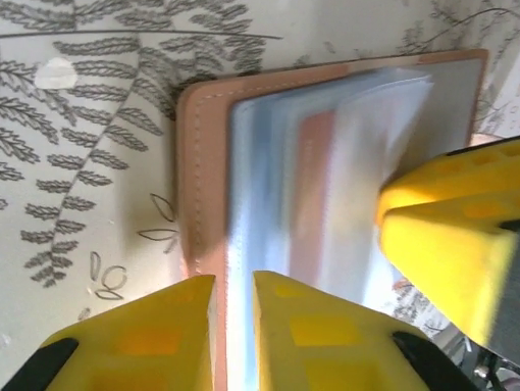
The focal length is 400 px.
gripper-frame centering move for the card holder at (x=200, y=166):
left by 0.3 inches; up by 1.1 inches
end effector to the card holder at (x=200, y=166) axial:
0.5 inches
